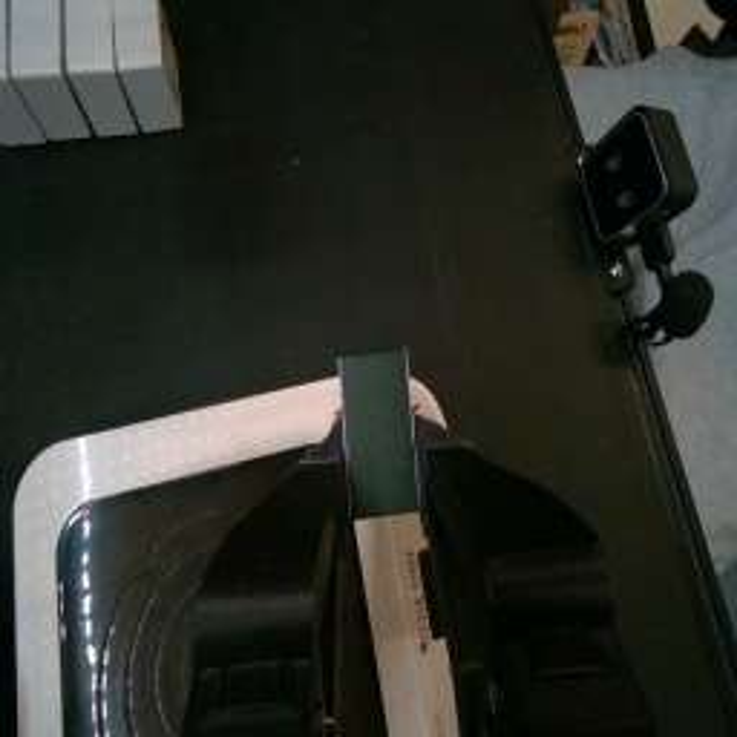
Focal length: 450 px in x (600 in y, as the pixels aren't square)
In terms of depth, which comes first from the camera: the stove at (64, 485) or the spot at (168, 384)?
The stove at (64, 485)

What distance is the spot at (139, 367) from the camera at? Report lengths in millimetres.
Approx. 207 mm

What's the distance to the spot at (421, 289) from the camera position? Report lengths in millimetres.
Approx. 234 mm

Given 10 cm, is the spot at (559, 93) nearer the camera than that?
No

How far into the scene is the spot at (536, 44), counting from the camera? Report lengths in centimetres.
Approx. 27.8 cm

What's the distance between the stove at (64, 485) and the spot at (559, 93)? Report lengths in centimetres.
Approx. 30.1 cm

